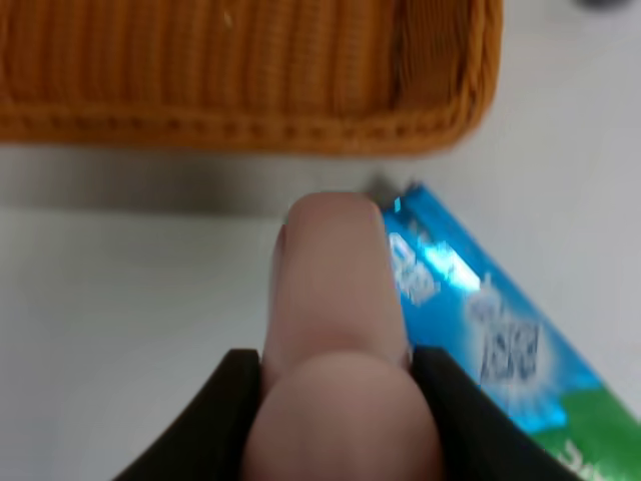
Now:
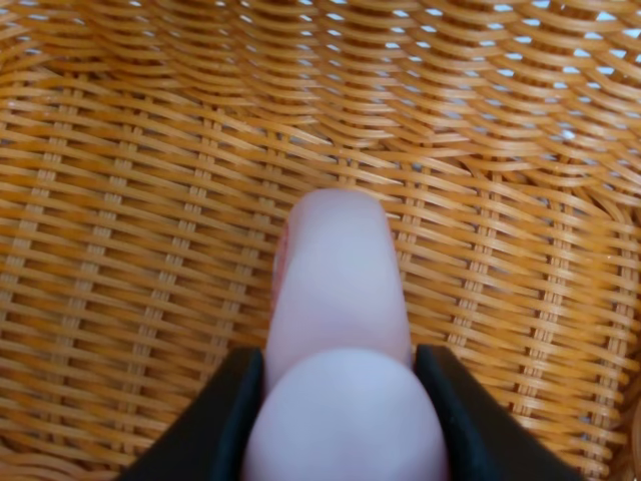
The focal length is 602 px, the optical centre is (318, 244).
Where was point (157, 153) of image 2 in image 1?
out of view
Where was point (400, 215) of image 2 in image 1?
out of view
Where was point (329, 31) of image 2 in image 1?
out of view
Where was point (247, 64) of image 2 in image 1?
out of view
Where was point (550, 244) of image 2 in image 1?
out of view
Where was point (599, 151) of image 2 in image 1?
out of view
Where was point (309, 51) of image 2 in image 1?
out of view
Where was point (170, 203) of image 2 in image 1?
out of view
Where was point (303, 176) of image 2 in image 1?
out of view
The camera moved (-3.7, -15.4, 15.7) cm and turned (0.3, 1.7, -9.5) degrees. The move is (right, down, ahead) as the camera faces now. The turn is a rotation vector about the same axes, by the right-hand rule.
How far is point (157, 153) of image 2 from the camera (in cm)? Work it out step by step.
In image 1: out of view, so can't triangulate
Depth: about 20.0 cm
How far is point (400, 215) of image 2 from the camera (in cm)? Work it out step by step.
In image 1: out of view, so can't triangulate
Depth: about 19.4 cm
